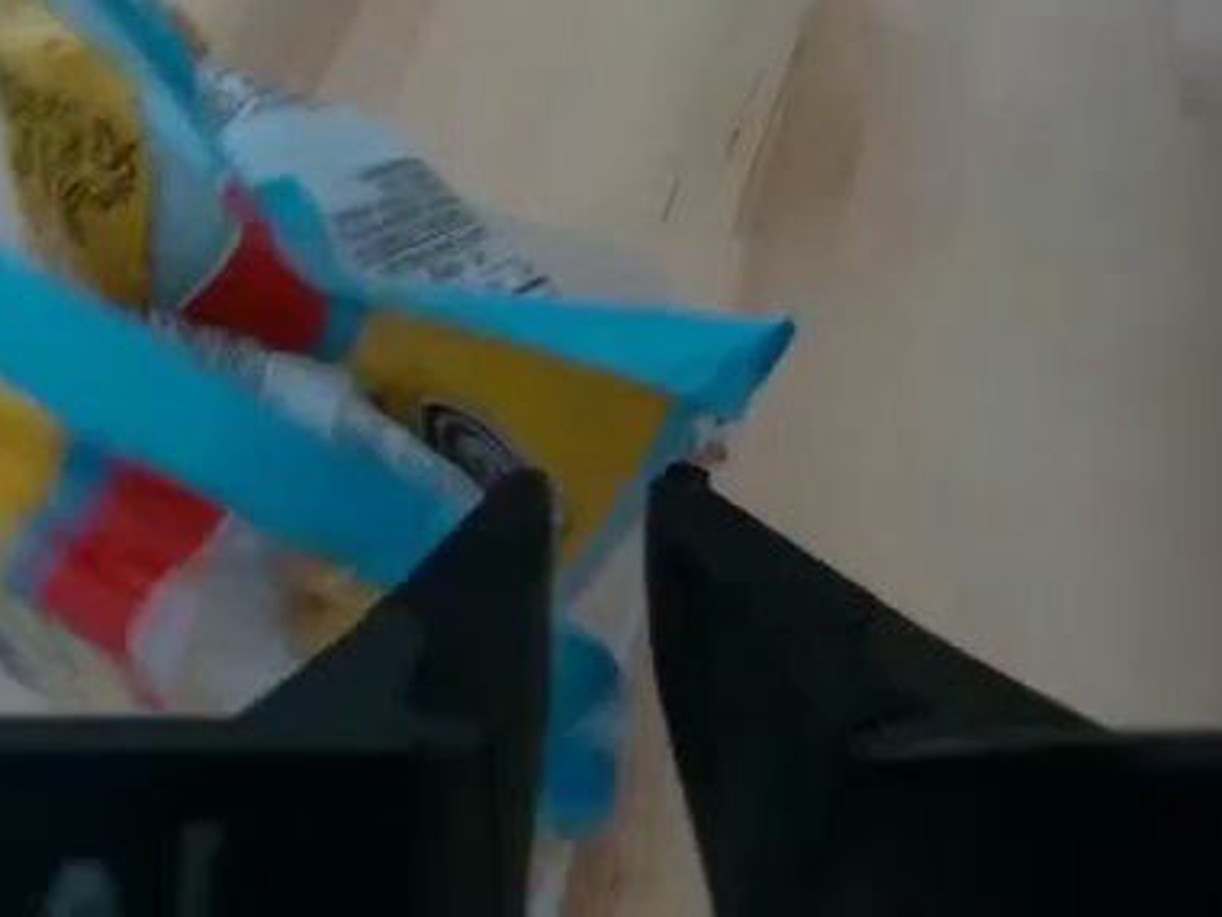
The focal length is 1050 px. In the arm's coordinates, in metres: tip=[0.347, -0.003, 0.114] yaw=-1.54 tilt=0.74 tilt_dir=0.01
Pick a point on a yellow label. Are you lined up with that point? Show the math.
Yellow label: pixel (65, 94)
Where the gripper would land if lowered vertically: (615, 528)
Error right in the image ≈ -0.058 m
Error up in the image ≈ 0.041 m
Image right, in the arm's axes = (cos(yaw), sin(yaw)) = (cos(-1.54), sin(-1.54)) = (0.031, -1.000)
Image up, in the arm's axes = (-sin(yaw), cos(yaw)) = (1.000, 0.031)
Move = error right × image right + error up × image up = -0.058 × (0.031, -1.000) + 0.041 × (1.000, 0.031) = (0.039, 0.059) m
Target = tip + move = (0.347, -0.003) + (0.039, 0.059) = (0.386, 0.056) m
Distance to move = √(0.039² + 0.059²) = 0.071 m
Lined up (within 0.02 m)? 0.071 ≥ 0.02, so no
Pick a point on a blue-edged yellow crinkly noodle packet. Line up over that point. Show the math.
Blue-edged yellow crinkly noodle packet: pixel (236, 207)
Where the gripper would land if lowered vertically: (615, 528)
Error right in the image ≈ -0.041 m
Error up in the image ≈ 0.031 m
Image right, in the arm's axes = (cos(yaw), sin(yaw)) = (cos(-1.54), sin(-1.54)) = (0.031, -1.000)
Image up, in the arm's axes = (-sin(yaw), cos(yaw)) = (1.000, 0.031)
Move = error right × image right + error up × image up = -0.041 × (0.031, -1.000) + 0.031 × (1.000, 0.031) = (0.030, 0.042) m
Target = tip + move = (0.347, -0.003) + (0.030, 0.042) = (0.377, 0.039) m
Distance to move = √(0.030² + 0.042²) = 0.052 m
Lined up before the move (within 0.02 m)? 0.052 ≥ 0.02, so no
